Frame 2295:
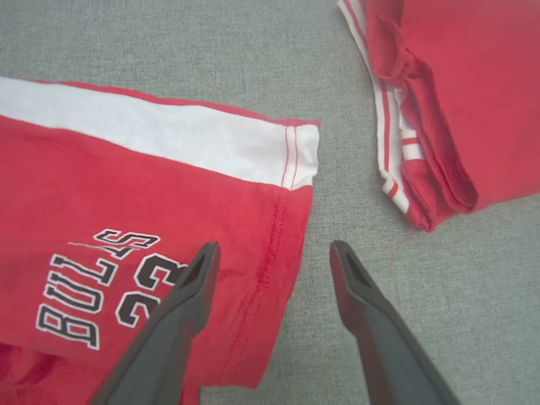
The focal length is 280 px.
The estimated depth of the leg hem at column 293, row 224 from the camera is 135 millimeters.
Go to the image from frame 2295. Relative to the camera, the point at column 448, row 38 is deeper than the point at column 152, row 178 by 23 millimeters.
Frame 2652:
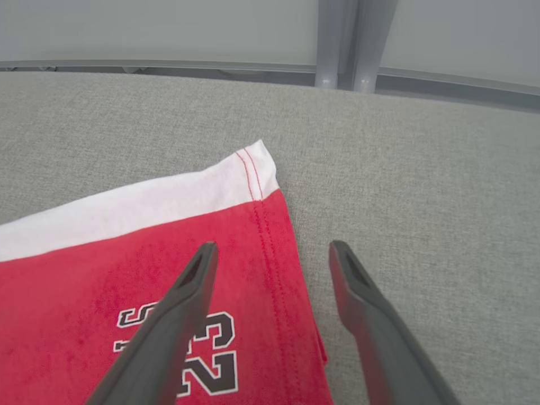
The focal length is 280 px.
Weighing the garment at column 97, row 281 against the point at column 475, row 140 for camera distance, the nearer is the garment at column 97, row 281.
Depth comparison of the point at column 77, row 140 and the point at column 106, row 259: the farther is the point at column 77, row 140.
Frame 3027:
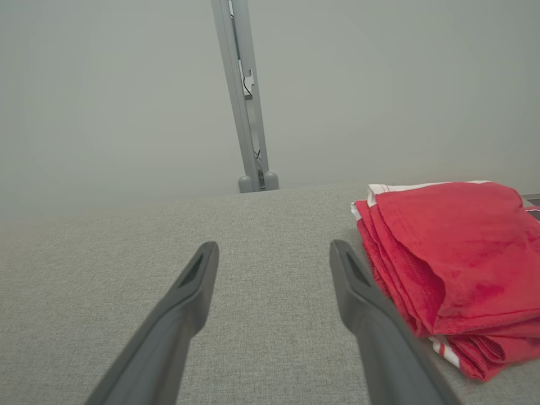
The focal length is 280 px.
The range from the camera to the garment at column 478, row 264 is 226 millimeters.
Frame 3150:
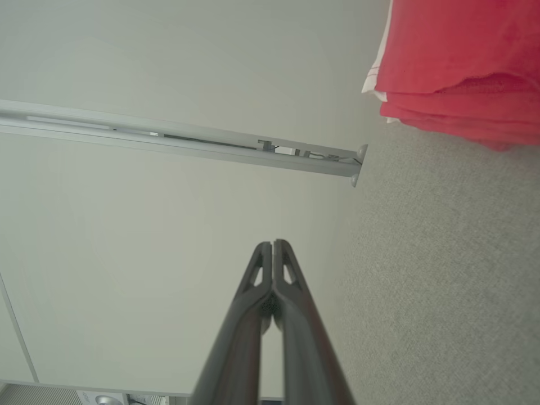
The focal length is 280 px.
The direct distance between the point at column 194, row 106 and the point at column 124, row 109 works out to 165 millimeters.
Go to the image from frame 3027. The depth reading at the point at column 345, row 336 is 223 millimeters.
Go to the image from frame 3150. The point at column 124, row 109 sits 651 millimeters from the camera.
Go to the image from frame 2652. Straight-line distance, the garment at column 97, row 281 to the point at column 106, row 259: 14 millimeters.
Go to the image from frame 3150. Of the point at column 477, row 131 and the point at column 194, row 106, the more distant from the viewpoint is the point at column 194, row 106.
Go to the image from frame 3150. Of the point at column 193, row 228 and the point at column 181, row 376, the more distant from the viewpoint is the point at column 181, row 376.
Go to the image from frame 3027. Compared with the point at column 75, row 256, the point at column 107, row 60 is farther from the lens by 261 millimeters.
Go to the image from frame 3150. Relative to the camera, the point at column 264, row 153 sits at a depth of 666 millimeters.
